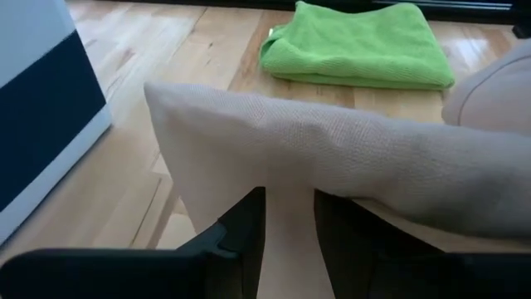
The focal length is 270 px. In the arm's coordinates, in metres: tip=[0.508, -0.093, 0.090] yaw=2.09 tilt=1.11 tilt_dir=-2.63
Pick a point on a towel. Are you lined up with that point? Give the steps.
Towel: pixel (332, 158)
Where the gripper would land if lowered vertically: (292, 199)
Error right in the image: about 0.010 m
Error up in the image: about -0.005 m, after correcting for the viewing angle (in raw pixels, the point is above the landing spot)
Image right, in the arm's axes = (cos(yaw), sin(yaw)) = (cos(2.09), sin(2.09)) = (-0.496, 0.868)
Image up, in the arm's axes = (-sin(yaw), cos(yaw)) = (-0.868, -0.496)
Move = error right * image right + error up * image up = 0.010 * (-0.496, 0.868) + (-0.005) * (-0.868, -0.496) = (-0.001, 0.011) m
Goal = tip + move = (0.508, -0.093) + (-0.001, 0.011) = (0.507, -0.082) m
Distance to move = sqrt((-0.001)^2 + 0.011^2) = 0.011 m
Lined up (within 0.02 m)? 0.011 < 0.02, so yes
